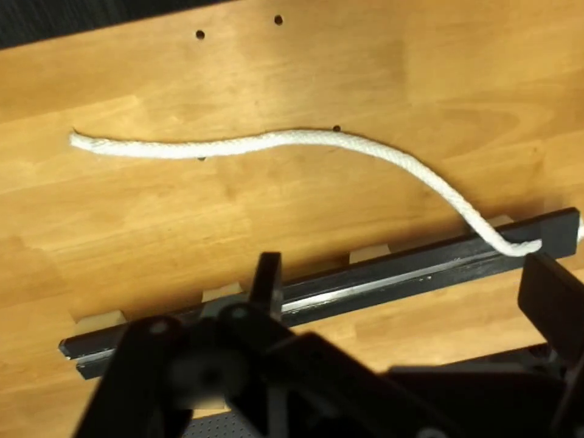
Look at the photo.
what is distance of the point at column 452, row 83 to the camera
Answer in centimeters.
49.3 cm.
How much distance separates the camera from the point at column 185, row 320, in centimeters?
56.8 cm.
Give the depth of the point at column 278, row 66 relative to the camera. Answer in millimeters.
476 mm.
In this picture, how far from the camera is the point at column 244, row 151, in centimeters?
51.2 cm.
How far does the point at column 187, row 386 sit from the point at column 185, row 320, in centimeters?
47.7 cm.
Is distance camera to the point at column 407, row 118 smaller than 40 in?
Yes.
